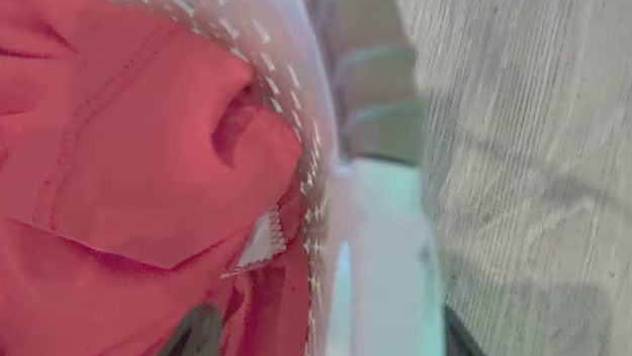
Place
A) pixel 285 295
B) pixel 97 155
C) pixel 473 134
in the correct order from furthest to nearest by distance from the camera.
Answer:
1. pixel 473 134
2. pixel 285 295
3. pixel 97 155

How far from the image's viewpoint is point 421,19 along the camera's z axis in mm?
215

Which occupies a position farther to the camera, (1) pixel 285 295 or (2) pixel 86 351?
(1) pixel 285 295

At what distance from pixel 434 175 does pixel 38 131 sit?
147 mm

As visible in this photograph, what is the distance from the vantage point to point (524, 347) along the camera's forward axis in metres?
0.204

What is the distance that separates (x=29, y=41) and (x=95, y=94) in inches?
1.23

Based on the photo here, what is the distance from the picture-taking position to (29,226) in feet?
0.437

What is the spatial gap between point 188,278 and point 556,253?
0.153 meters

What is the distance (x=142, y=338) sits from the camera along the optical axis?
138 mm

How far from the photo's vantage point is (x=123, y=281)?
5.31 inches

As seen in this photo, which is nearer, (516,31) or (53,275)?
(53,275)

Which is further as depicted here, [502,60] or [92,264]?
[502,60]

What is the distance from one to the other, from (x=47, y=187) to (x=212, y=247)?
43mm

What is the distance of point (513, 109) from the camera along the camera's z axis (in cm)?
21.1

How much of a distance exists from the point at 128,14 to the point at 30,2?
29 millimetres

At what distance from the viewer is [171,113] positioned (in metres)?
0.121

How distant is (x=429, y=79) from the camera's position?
0.700ft

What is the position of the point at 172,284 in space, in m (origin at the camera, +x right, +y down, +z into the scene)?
(-0.040, 0.030, 0.135)

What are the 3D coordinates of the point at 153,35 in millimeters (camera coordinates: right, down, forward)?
(-41, -35, 128)

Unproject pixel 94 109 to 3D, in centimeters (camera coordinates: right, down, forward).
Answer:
(-5.4, -1.6, 12.3)

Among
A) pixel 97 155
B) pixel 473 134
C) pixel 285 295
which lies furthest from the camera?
pixel 473 134

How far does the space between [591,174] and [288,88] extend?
0.472 feet

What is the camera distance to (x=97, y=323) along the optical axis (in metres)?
0.135
